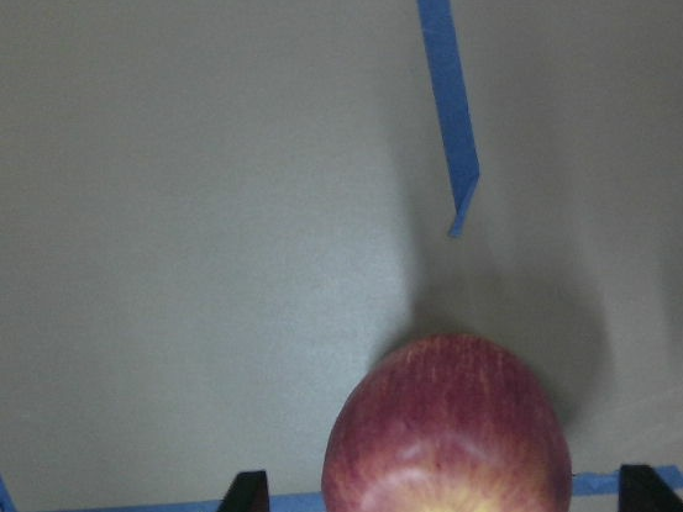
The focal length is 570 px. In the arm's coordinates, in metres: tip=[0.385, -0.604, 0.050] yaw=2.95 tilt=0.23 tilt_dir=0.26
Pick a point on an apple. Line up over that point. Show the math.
Apple: at (446, 474)
Going straight down, the gripper lands at: (440, 480)
Error right in the image: about 0.002 m
Error up in the image: about 0.004 m
Image right, in the arm's axes = (cos(yaw), sin(yaw)) = (cos(2.95), sin(2.95)) = (-0.982, 0.190)
Image up, in the arm's axes = (-sin(yaw), cos(yaw)) = (-0.190, -0.982)
Move = error right * image right + error up * image up = 0.002 * (-0.982, 0.190) + 0.004 * (-0.190, -0.982) = (-0.003, -0.004) m
Goal = tip + move = (0.385, -0.604) + (-0.003, -0.004) = (0.382, -0.608) m
Distance to move = sqrt((-0.003)^2 + (-0.004)^2) = 0.005 m
Lined up to begin with (within 0.02 m)? 0.005 < 0.02, so yes
